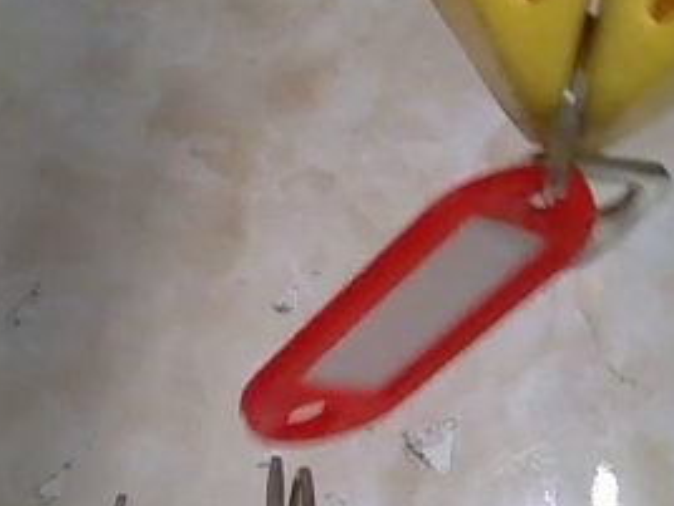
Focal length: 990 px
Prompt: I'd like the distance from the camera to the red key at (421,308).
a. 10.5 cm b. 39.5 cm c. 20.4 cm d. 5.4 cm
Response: a

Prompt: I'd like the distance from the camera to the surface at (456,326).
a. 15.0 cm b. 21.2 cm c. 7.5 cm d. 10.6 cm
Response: d

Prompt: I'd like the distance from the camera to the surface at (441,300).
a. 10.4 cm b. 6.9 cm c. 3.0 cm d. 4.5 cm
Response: a

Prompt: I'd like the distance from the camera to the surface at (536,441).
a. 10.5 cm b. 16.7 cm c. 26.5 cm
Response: c

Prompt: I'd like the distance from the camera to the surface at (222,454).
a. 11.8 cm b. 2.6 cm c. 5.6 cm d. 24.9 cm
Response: d

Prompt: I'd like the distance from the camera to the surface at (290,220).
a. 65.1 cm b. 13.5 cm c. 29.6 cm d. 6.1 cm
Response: c

